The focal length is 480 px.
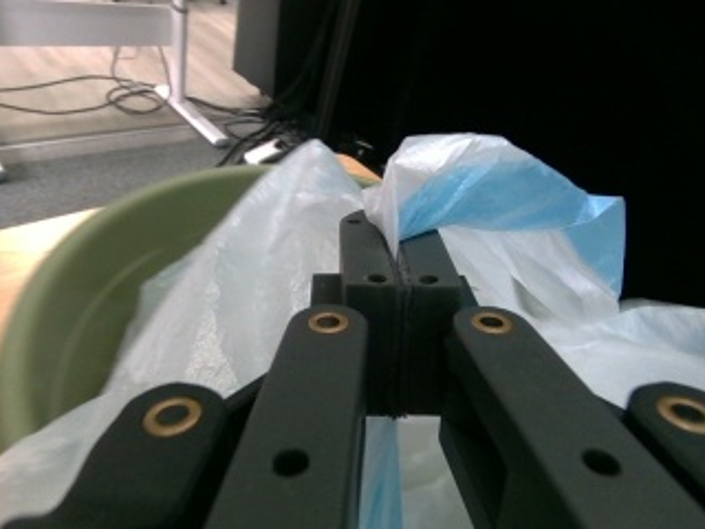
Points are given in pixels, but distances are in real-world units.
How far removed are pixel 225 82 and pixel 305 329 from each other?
250.9 cm

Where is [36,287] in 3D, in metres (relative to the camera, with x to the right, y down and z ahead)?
(-0.103, 0.008, 0.155)

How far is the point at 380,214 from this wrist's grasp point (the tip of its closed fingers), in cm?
2.1

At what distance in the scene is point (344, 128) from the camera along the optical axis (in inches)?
67.67

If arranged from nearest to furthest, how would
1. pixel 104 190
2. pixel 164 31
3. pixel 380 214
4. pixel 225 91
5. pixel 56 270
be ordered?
pixel 380 214 → pixel 56 270 → pixel 104 190 → pixel 164 31 → pixel 225 91

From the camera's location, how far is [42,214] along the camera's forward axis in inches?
53.50

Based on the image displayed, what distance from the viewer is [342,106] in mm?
1643

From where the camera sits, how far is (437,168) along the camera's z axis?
0.143m

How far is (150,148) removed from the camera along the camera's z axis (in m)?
1.760

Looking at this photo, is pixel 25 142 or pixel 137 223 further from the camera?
pixel 25 142

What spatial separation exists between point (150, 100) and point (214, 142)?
422mm

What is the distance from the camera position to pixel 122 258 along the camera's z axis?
0.658 ft

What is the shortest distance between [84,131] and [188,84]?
2.102 ft

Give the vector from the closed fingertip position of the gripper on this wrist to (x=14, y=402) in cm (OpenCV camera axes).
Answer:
(-9.1, 3.9, 1.2)

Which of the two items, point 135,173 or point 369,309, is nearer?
point 369,309

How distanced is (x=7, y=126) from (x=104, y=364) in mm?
1869

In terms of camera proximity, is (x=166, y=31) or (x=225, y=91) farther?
(x=225, y=91)

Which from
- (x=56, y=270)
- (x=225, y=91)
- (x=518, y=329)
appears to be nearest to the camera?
(x=518, y=329)

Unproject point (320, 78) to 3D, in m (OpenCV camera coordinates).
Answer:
(-0.117, -0.686, 1.759)

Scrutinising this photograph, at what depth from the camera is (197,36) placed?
8.901 feet

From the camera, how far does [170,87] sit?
201.0 cm

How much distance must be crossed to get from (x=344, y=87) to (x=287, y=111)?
40.9 cm

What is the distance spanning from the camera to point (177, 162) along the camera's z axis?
68.30 inches

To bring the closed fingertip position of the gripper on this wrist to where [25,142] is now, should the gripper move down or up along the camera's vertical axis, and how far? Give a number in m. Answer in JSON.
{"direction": "up", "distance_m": 0.406}

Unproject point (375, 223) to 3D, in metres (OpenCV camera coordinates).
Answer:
(0.006, -0.011, 0.128)

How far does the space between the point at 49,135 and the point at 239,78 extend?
1.027m

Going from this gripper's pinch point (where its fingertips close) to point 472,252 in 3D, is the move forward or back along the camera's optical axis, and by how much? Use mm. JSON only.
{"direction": "forward", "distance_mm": 48}
